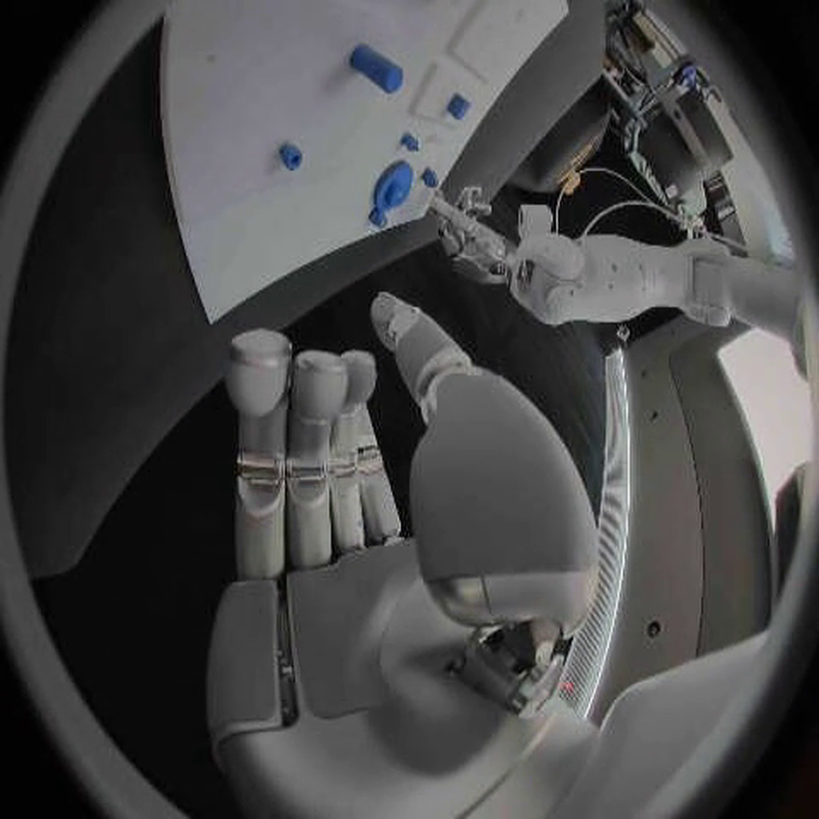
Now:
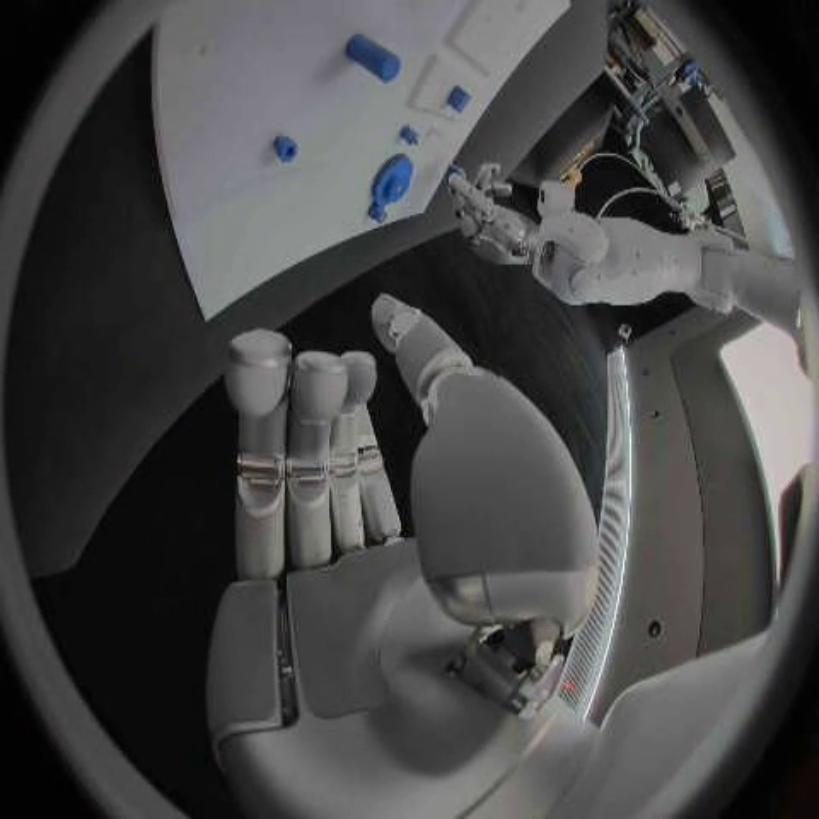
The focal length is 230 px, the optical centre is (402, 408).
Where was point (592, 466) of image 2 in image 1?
[592, 468]
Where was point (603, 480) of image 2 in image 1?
[601, 483]
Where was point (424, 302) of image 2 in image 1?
[423, 303]
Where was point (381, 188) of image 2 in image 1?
[382, 194]
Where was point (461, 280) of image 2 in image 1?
[460, 283]
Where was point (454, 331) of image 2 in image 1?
[453, 334]
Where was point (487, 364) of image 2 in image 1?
[486, 364]
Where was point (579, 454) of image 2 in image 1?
[578, 456]
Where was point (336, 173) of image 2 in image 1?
[339, 180]
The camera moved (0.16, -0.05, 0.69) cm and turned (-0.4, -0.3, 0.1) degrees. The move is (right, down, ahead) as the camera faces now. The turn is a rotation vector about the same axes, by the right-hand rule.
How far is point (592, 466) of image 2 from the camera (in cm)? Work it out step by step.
Same point in image 1: (592, 468)
Lens distortion: too large to triangulate
Estimated depth ≈ 115.3 cm
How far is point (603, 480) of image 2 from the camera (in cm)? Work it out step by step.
Same point in image 1: (601, 483)
Lens distortion: too large to triangulate
Estimated depth ≈ 119.5 cm
